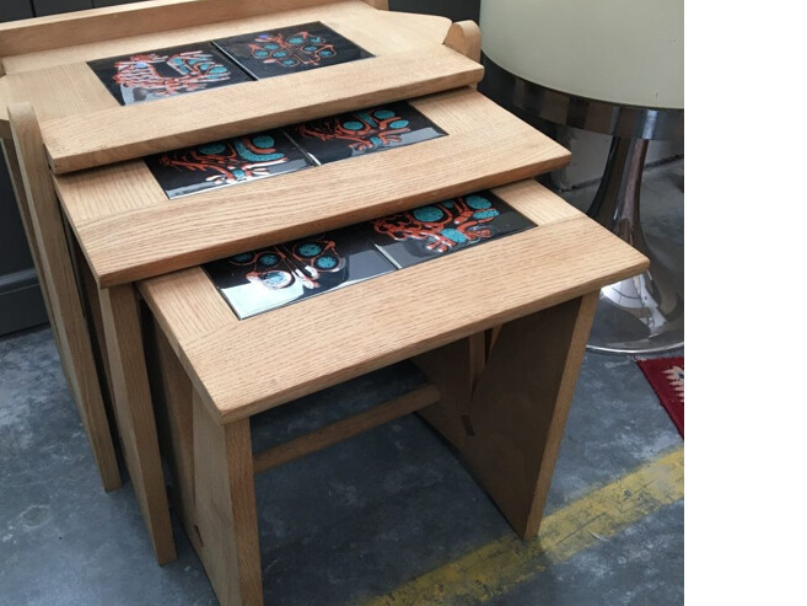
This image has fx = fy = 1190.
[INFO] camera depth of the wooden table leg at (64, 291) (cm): 127.7
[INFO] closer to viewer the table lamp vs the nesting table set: nesting table set
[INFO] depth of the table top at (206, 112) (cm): 122.0
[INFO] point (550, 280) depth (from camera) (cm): 108.9
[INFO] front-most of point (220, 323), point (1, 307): point (220, 323)
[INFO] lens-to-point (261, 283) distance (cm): 109.3
